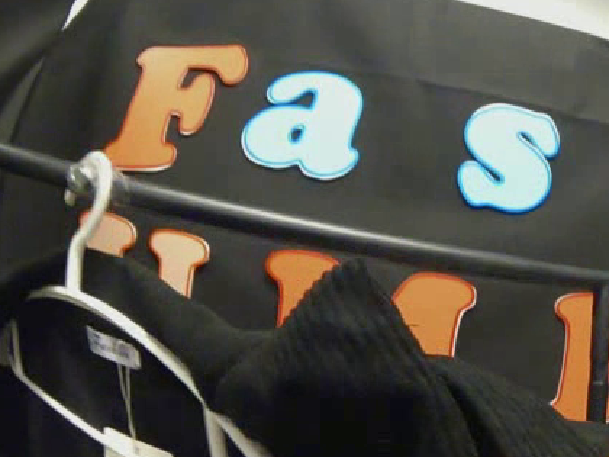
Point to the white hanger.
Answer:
(139, 325)

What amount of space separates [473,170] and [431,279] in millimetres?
262

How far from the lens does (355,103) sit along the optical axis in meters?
0.932

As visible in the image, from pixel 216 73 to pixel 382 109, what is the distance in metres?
0.396

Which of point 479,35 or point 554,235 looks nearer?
point 554,235

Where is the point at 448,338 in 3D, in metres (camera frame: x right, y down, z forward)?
(0.254, 0.233, 0.807)

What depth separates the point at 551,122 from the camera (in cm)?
87.3

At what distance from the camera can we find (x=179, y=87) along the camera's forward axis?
3.245ft

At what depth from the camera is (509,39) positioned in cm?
93.7

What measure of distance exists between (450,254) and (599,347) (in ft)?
0.547

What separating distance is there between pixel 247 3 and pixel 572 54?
32.92 inches

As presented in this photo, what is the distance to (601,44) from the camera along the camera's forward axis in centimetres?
91.4

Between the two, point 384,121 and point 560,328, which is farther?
point 384,121

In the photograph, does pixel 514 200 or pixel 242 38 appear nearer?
pixel 514 200

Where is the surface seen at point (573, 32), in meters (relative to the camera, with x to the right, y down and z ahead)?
(0.625, -0.581, 0.931)

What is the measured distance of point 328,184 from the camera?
0.907 meters

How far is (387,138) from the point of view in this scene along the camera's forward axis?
2.981 ft

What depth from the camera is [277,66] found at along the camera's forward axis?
981 mm

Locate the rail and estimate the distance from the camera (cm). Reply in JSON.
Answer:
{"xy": [277, 222], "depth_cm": 30.7}
